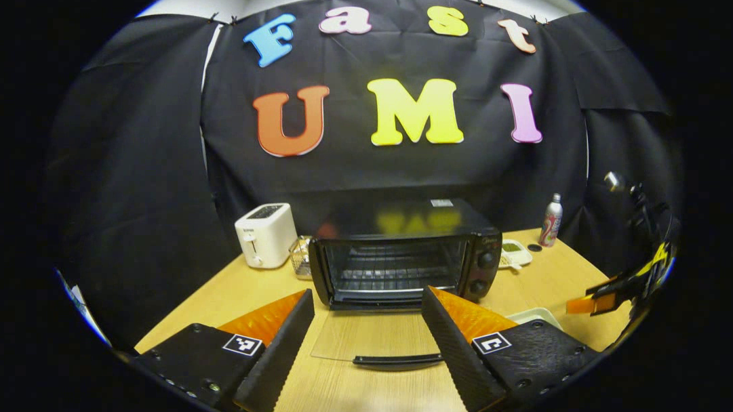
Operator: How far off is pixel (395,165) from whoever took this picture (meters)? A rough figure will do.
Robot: 0.69
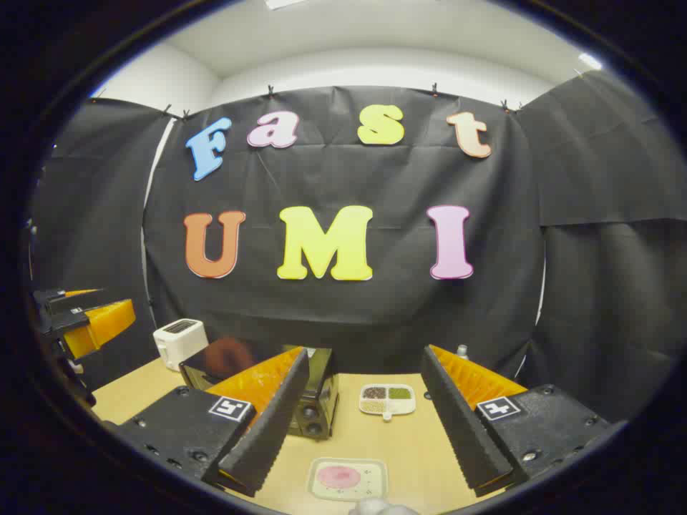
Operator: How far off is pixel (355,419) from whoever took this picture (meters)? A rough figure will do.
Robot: 0.45
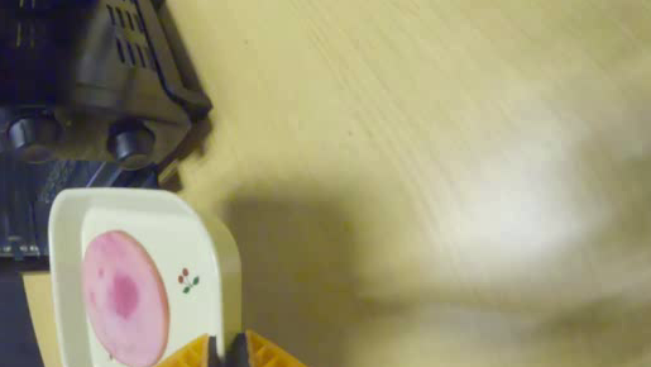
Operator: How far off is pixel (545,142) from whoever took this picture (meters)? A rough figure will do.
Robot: 0.17
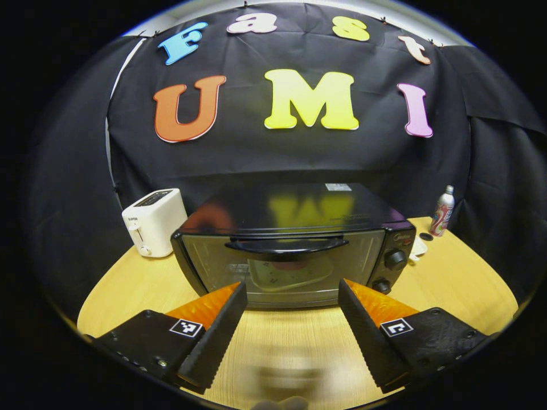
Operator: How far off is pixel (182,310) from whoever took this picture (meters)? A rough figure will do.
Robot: 0.09
